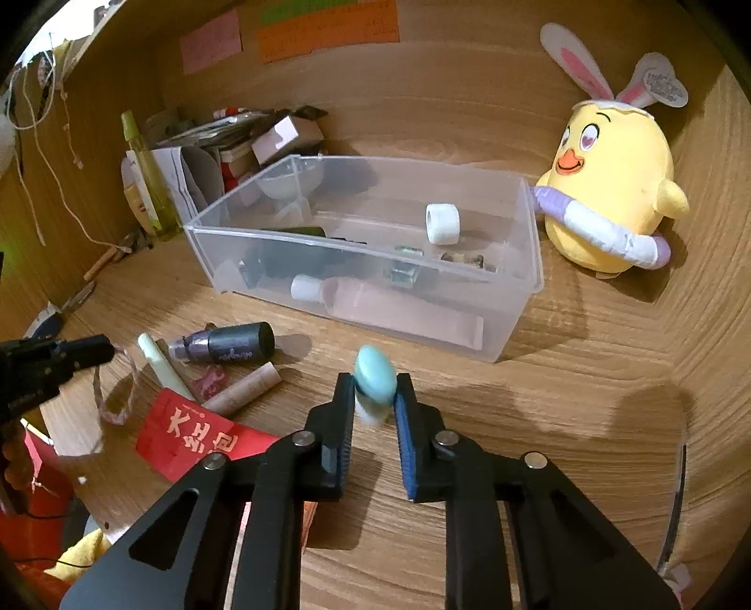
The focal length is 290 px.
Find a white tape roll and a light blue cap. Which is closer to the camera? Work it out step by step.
White tape roll: at (443, 224), depth ≈ 24.4 cm
Light blue cap: at (374, 381), depth ≈ 10.8 cm
Depths: 10.8 < 24.4
Answer: light blue cap
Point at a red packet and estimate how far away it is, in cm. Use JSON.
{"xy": [197, 441], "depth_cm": 13.6}
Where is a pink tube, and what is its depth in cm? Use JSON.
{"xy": [404, 304], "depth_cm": 17.3}
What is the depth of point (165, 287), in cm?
27.4
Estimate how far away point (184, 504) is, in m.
0.05
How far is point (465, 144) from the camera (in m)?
0.31
